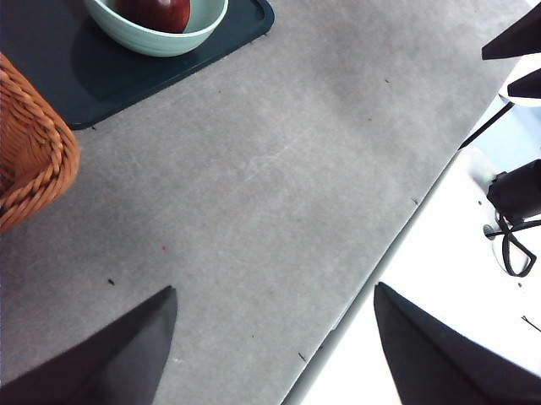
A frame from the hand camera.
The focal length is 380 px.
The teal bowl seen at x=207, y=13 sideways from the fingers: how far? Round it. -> left by 6cm
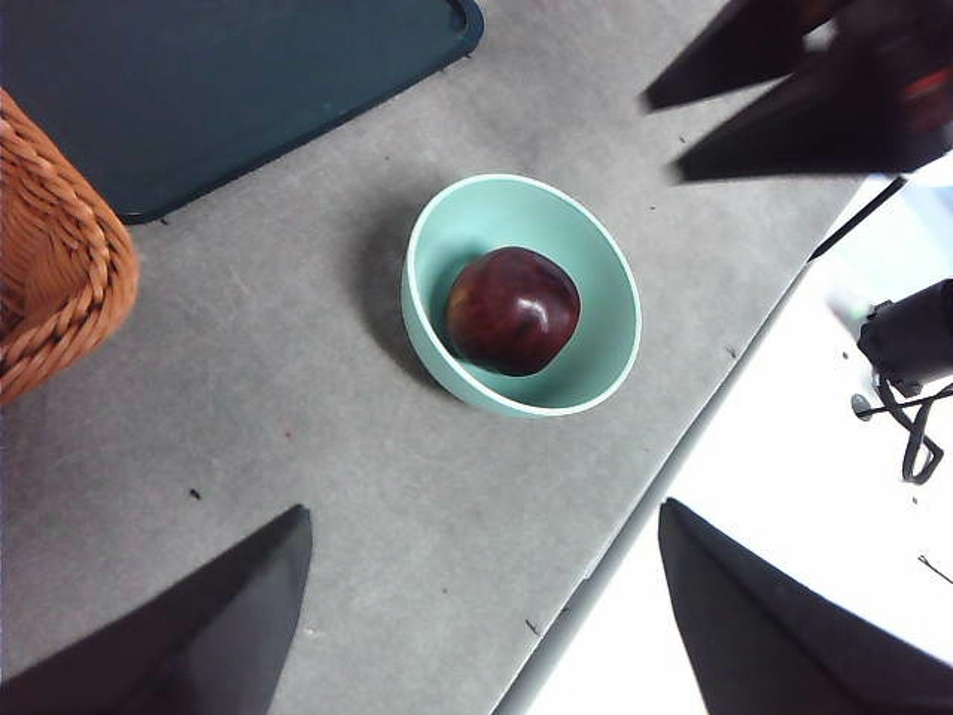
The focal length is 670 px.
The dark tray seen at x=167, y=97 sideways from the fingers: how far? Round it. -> left by 15cm
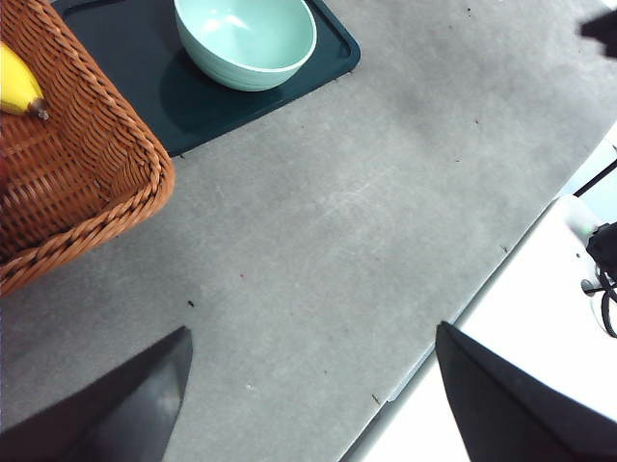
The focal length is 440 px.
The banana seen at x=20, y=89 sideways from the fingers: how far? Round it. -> left by 19cm
